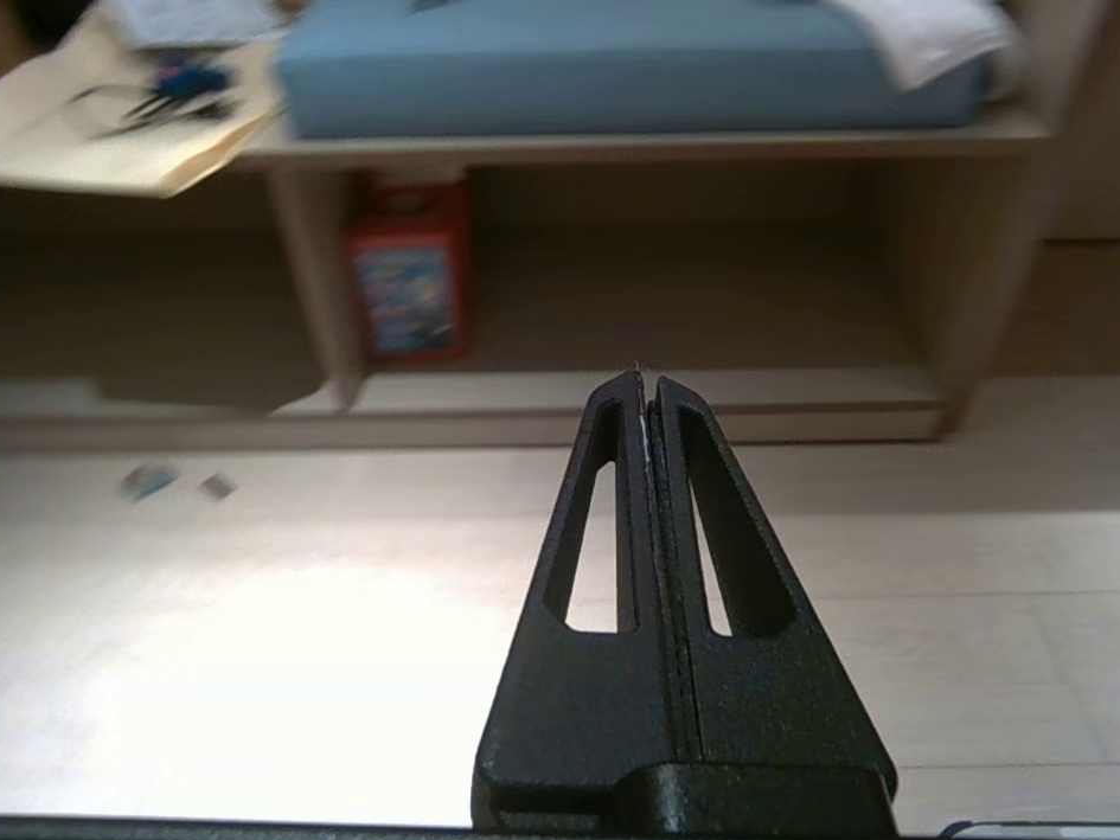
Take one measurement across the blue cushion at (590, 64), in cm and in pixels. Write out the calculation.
Real span ≈ 58.5 cm
Edge pixels: (277, 69), (878, 60)
Span in the image = √((878 - 277)² + (69 - 60)²) = 601 px
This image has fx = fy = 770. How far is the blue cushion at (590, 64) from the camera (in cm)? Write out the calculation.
Depth = focal length × real span / span in the image = 770 × 58.5 / 601 = 75.0 cm
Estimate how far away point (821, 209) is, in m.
1.328
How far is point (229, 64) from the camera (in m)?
0.924
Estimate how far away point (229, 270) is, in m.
1.241
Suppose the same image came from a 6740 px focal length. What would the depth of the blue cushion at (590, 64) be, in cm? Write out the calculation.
Depth = focal length × real span / span in the image = 6740 × 58.5 / 601 = 656.1 cm
